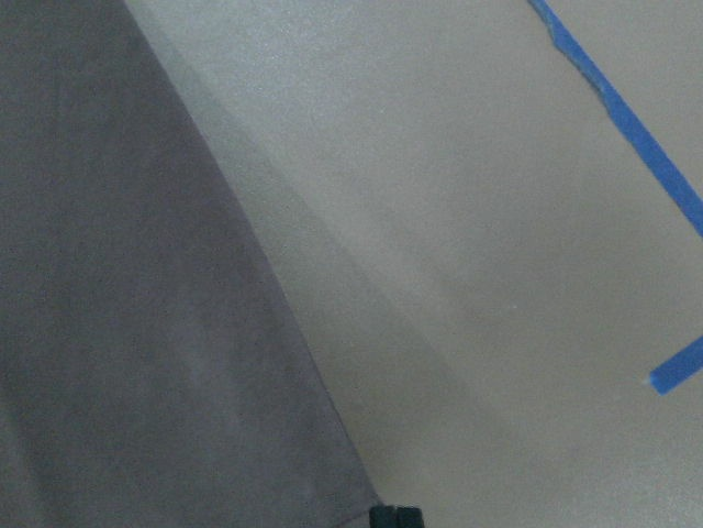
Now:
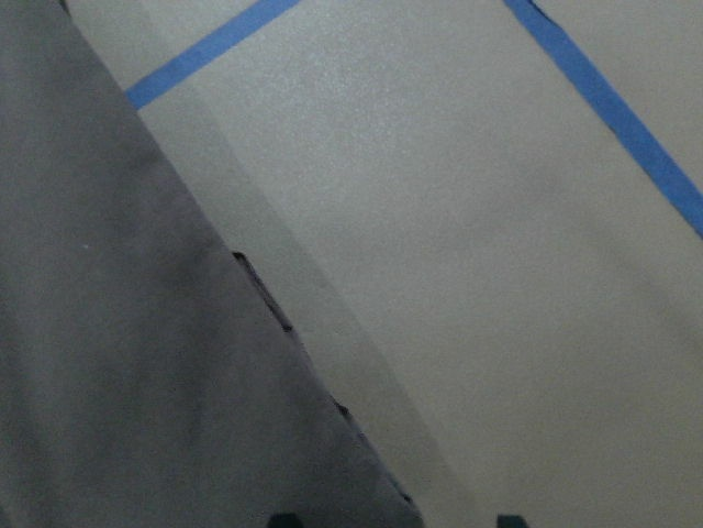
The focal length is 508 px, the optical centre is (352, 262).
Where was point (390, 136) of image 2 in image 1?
out of view
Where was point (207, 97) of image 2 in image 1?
out of view
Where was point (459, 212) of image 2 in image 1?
out of view
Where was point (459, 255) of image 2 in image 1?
out of view
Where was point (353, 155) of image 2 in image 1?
out of view
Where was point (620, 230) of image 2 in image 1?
out of view
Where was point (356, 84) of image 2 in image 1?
out of view
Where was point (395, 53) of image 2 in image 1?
out of view
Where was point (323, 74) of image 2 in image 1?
out of view
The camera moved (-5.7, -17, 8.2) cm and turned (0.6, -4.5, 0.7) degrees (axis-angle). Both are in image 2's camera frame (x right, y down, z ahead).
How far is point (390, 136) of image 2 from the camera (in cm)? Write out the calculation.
In image 1: out of view, so can't triangulate
Depth by eye ~ 18.1 cm
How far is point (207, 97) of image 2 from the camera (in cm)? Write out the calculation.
In image 1: out of view, so can't triangulate
Depth by eye ~ 19.2 cm
